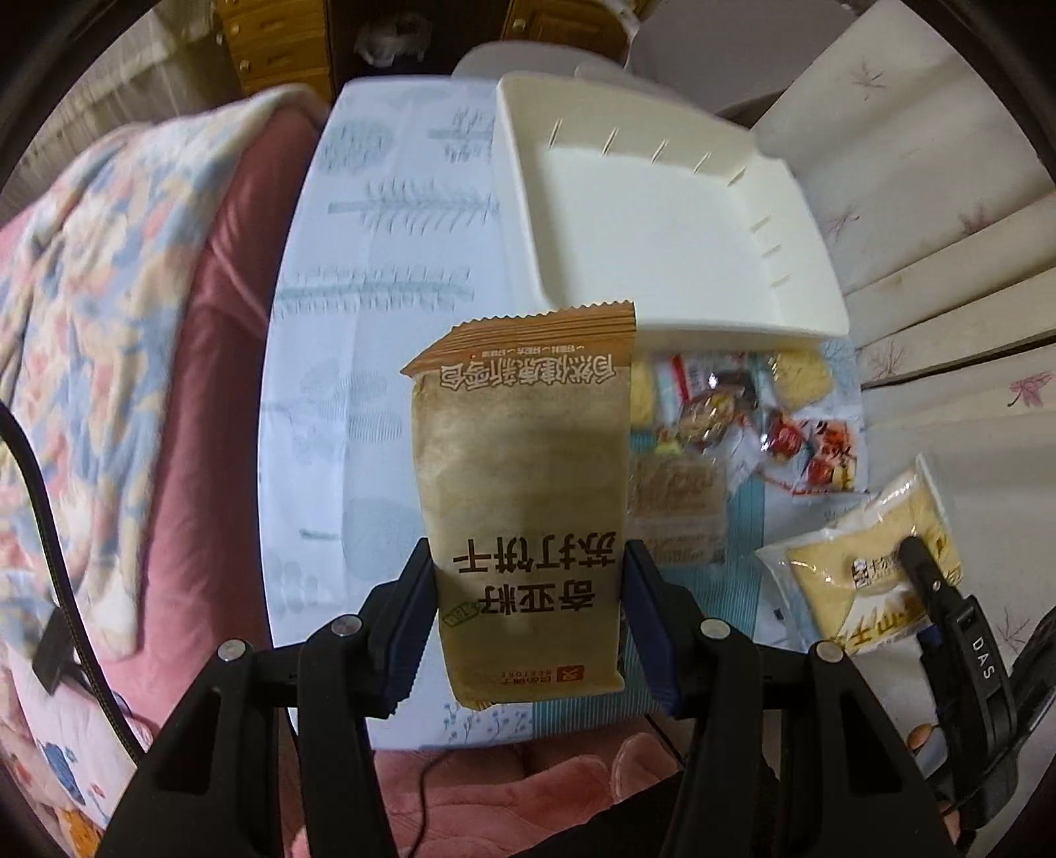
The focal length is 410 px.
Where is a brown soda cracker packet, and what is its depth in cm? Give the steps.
Position in the image: (522, 476)
Opposite edges: (425, 521), (626, 496)
Size in pixels = √((626 - 425)² + (521 - 496)²) = 203 px
Physical size ≈ 5.3 cm
Depth = focal length × physical size / size in pixels = 410 × 5.3 / 203 = 10.7 cm
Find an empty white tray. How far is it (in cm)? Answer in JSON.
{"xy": [667, 218], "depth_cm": 33.9}
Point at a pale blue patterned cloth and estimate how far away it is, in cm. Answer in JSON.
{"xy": [383, 278], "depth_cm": 27.8}
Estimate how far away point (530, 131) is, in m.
0.29
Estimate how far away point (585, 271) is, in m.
0.31
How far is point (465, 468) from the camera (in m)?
0.10
